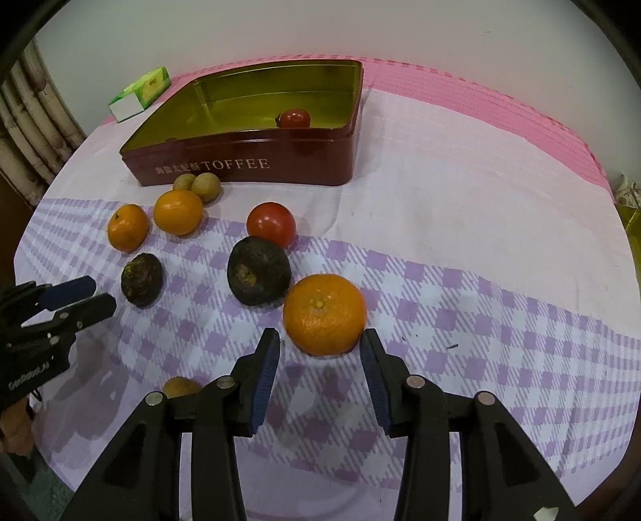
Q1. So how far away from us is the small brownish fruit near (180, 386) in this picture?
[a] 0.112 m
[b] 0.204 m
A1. a

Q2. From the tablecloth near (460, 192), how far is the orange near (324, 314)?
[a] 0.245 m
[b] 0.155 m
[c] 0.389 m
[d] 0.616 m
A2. b

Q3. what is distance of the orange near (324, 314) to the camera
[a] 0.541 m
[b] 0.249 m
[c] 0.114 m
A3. c

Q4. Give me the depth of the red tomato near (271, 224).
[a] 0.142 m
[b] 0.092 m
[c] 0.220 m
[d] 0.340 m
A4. a

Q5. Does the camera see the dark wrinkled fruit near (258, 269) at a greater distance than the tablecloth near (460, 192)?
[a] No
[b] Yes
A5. a

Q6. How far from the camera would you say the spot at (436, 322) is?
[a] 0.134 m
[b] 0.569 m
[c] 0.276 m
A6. a

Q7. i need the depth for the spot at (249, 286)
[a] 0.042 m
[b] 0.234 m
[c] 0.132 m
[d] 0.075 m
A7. c

